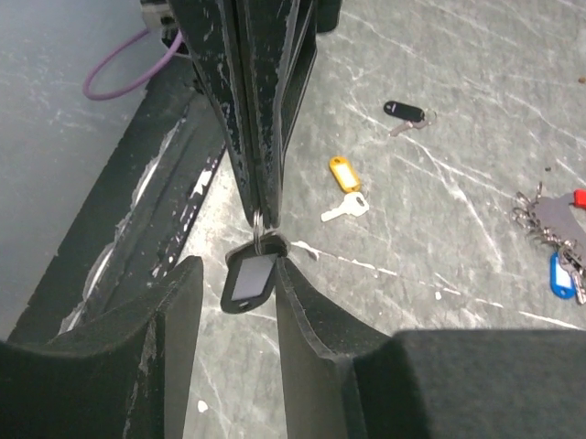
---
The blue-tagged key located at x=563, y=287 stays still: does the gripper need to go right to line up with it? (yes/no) Yes
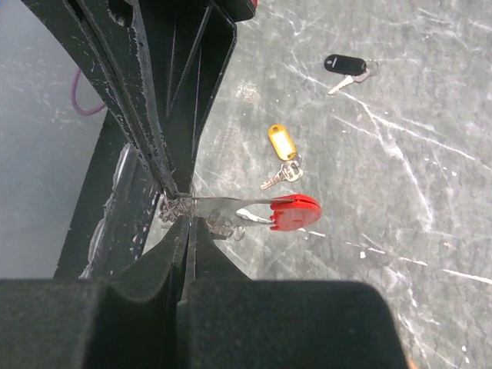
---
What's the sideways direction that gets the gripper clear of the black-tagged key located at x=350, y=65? Left
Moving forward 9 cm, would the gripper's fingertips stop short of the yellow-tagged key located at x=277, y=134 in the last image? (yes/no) Yes
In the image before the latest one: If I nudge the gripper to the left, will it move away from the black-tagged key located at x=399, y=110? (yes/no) Yes
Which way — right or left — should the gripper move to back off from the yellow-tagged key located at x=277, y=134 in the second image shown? Left
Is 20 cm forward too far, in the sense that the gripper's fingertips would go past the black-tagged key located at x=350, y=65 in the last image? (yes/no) No
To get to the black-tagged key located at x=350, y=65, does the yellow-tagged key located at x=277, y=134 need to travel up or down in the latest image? Up
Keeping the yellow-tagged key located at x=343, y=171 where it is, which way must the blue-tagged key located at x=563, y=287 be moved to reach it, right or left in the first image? Left
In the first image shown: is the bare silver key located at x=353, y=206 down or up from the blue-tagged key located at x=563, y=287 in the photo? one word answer Up
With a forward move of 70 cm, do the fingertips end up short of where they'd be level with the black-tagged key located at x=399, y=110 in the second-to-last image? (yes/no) No
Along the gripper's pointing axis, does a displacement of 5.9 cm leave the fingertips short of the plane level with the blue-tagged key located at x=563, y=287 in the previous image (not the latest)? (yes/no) Yes
